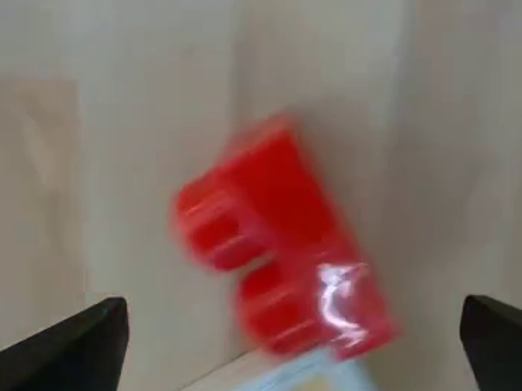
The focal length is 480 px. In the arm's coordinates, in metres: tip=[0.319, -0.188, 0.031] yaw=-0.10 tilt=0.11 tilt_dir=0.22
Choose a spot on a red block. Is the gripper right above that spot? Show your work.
Red block: at (280, 263)
Going straight down, the gripper lands at: (287, 287)
Gap right in the image ≈ -0.002 m
Gap up in the image ≈ 0.008 m
Image right, in the arm's axes = (cos(yaw), sin(yaw)) = (cos(-0.10), sin(-0.10)) = (0.995, -0.100)
Image up, in the arm's axes = (-sin(yaw), cos(yaw)) = (0.100, 0.995)
Move = gap right × image right + gap up × image up = -0.002 × (0.995, -0.100) + 0.008 × (0.100, 0.995) = (-0.001, 0.008) m
Goal = tip + move = (0.319, -0.188) + (-0.001, 0.008) = (0.318, -0.180) m
Length of the move = √((-0.001)² + 0.008²) = 0.008 m
Lined up (within 0.02 m)? 0.008 < 0.02, so yes
